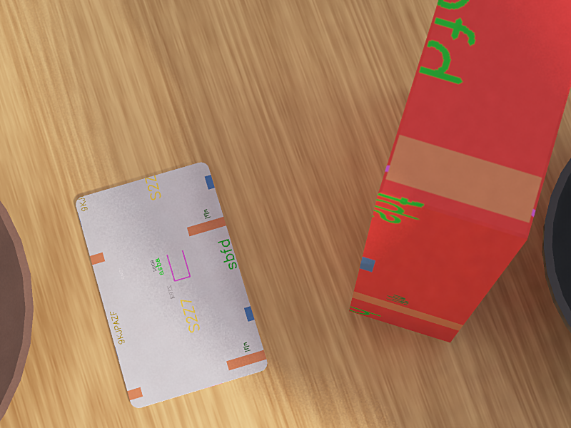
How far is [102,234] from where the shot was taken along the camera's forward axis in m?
0.564

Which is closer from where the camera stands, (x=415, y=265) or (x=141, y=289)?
(x=415, y=265)

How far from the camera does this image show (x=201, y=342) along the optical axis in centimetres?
55.4

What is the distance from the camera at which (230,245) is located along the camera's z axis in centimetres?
56.3

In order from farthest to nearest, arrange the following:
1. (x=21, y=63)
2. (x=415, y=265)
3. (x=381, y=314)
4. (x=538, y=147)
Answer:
1. (x=21, y=63)
2. (x=381, y=314)
3. (x=415, y=265)
4. (x=538, y=147)

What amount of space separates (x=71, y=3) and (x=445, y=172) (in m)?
0.255

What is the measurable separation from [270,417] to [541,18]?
21.8cm

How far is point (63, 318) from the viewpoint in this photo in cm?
55.7

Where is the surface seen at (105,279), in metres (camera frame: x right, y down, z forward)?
(-0.069, 0.025, 0.559)

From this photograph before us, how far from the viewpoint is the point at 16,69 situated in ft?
1.904

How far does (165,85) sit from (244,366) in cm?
11.7

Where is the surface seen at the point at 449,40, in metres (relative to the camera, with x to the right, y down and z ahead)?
(0.044, -0.047, 0.388)

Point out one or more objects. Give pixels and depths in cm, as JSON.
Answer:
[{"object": "card", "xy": [170, 284], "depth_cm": 55.9}]

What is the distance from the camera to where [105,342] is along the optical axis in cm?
55.5

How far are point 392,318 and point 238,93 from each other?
4.38 inches

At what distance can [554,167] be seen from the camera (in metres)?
0.571

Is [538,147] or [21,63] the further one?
[21,63]

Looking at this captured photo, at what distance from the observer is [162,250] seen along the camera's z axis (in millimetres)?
562
